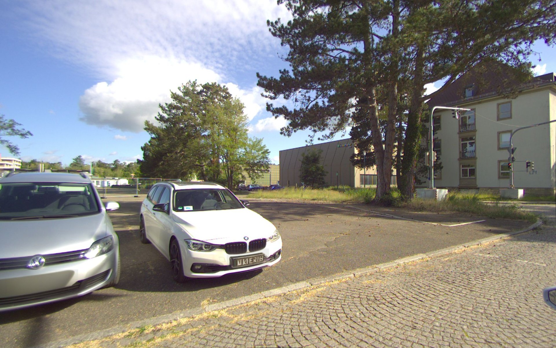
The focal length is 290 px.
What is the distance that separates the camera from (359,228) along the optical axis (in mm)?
8693

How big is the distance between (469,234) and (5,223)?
32.7 ft

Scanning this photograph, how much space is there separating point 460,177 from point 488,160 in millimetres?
3989

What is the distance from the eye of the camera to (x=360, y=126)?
4525cm

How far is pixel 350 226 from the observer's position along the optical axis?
8.95m

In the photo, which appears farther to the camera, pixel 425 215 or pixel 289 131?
pixel 289 131

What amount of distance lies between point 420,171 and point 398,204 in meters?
32.5

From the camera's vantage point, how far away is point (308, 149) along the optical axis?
48260 mm

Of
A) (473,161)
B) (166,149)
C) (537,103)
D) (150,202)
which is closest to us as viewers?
(150,202)

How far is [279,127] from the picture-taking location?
18.6m

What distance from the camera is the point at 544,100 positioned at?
3194 cm

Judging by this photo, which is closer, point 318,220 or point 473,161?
point 318,220

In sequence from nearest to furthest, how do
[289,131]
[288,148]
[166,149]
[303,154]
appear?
1. [289,131]
2. [166,149]
3. [303,154]
4. [288,148]

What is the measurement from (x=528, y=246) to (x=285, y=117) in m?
10.5

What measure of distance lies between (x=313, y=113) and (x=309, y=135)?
1.12 metres

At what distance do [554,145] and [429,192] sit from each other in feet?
89.4

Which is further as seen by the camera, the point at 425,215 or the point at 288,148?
the point at 288,148

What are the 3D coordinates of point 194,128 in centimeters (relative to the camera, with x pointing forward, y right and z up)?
(4710, -1415, 761)

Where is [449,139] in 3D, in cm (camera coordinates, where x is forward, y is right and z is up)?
(4054, 2404, 499)

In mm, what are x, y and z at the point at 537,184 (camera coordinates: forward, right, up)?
(32344, 29200, -913)

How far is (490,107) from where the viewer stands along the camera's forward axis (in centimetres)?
3627

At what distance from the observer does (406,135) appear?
1682 centimetres

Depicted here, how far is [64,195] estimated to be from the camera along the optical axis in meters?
5.09
